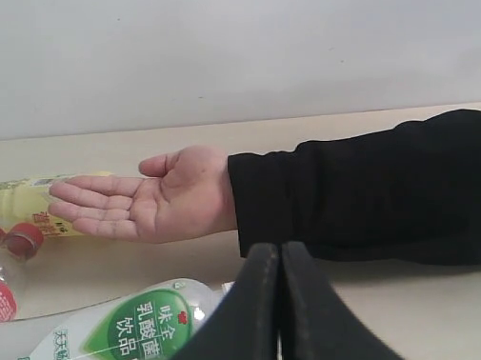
**Find how much the green-labelled bottle at column 113, row 332 is above or below the end effector axis, per the wrist camera. Round it.**
13 cm down

**What forward advance puts the fingertips level with the green-labelled bottle at column 113, row 332? Round it.**
13 cm

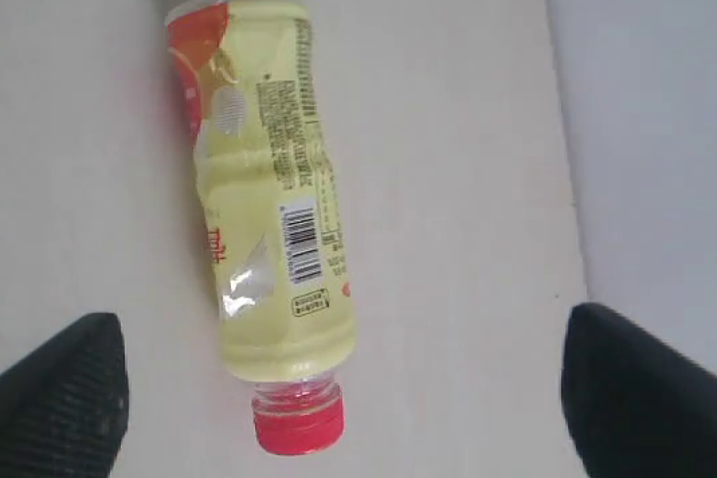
**What forward advance puts the fingertips level with the bottle? Round it.**
15 cm

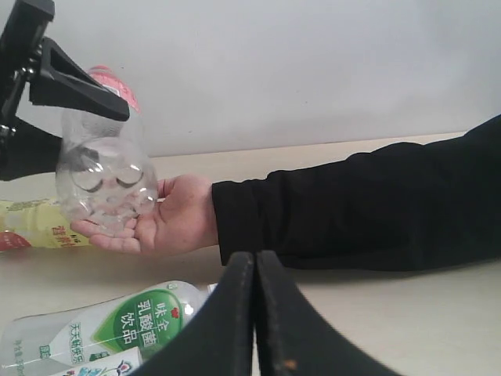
**What forward advance puts the fingertips level with the palm at column 178, row 213? Round it.**
22 cm

